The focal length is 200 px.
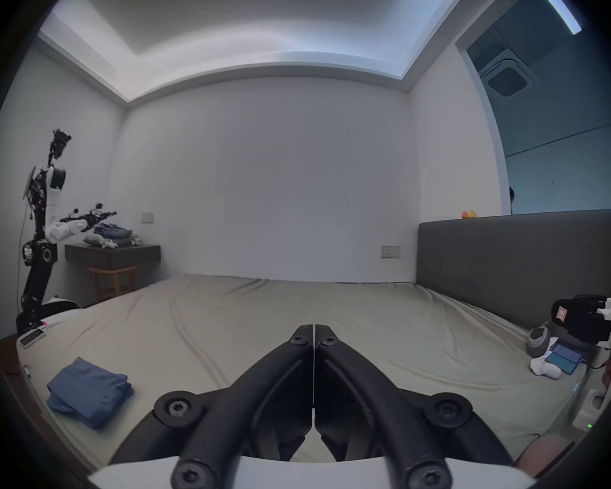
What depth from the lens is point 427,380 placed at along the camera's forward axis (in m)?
0.366

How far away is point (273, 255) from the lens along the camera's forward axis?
1.479 metres

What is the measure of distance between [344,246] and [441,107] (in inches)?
51.47

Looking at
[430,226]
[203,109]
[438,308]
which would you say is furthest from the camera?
[203,109]

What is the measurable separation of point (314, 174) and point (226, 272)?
1.042 meters

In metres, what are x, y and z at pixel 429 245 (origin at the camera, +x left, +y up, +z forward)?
(-0.926, -0.007, 1.285)

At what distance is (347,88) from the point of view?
57.65 inches

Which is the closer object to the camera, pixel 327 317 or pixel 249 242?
pixel 327 317

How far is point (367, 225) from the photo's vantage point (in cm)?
148.7

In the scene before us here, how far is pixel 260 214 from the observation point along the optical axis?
4.826 feet

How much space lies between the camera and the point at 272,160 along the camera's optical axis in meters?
1.464

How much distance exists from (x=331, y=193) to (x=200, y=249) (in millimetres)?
1145

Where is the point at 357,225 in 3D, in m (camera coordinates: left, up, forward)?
(-0.400, 0.151, 1.486)

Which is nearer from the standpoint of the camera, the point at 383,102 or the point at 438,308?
the point at 438,308

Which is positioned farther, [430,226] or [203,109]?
[203,109]

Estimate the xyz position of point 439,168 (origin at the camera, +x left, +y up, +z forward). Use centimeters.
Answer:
(-97.0, 55.1, 114.3)

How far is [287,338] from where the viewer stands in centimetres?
71.3

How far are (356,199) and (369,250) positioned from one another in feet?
1.365

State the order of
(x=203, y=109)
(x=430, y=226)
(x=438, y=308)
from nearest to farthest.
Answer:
1. (x=438, y=308)
2. (x=430, y=226)
3. (x=203, y=109)

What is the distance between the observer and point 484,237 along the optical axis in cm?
73.8

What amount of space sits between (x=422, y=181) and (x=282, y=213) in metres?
1.180

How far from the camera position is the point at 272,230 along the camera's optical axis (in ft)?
4.841

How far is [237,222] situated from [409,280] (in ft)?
4.876
